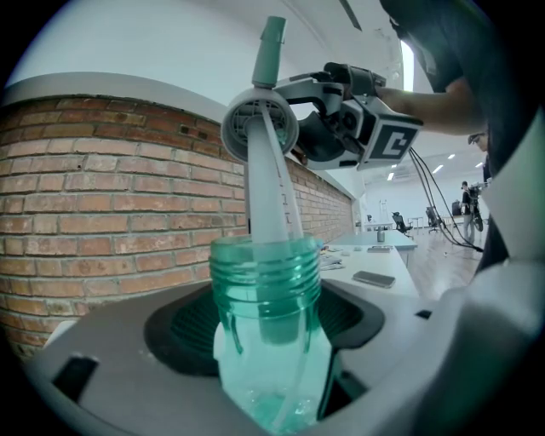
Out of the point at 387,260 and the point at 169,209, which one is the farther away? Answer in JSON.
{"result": "point at 387,260"}

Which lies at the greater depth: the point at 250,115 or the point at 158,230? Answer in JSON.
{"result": "point at 158,230"}

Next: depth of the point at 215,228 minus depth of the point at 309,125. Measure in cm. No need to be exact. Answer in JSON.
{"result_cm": 32}

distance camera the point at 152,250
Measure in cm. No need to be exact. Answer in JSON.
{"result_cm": 30}

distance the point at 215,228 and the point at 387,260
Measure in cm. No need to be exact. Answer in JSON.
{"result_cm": 85}

